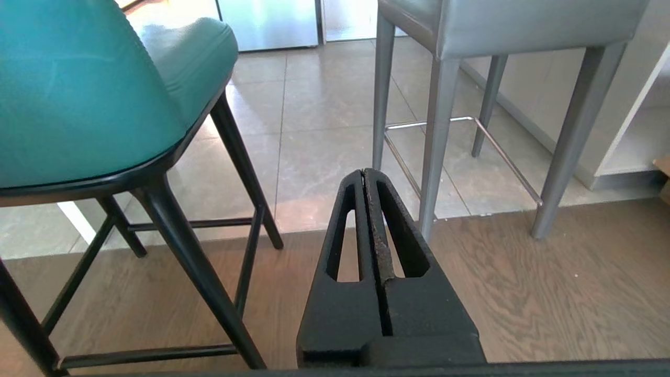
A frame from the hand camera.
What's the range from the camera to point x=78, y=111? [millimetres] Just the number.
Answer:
286
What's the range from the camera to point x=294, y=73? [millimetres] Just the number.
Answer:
2006
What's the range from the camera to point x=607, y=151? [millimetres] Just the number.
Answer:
952
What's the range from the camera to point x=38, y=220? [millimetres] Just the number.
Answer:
1108
